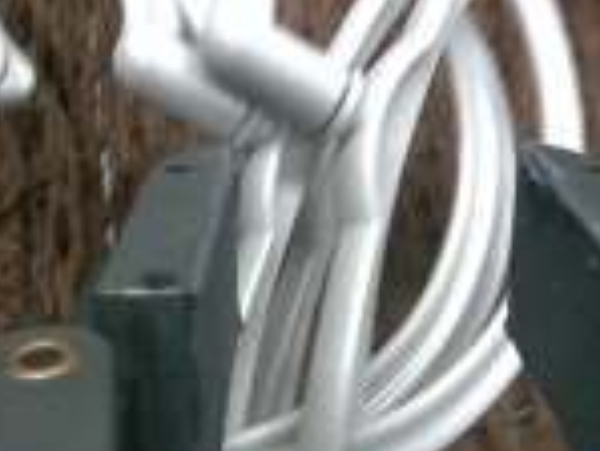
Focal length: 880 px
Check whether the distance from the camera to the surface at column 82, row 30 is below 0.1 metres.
No.
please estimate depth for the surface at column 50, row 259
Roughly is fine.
0.18 metres.
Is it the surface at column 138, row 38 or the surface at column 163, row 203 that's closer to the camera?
The surface at column 163, row 203.
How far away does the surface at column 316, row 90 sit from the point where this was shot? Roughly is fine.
0.14 metres.
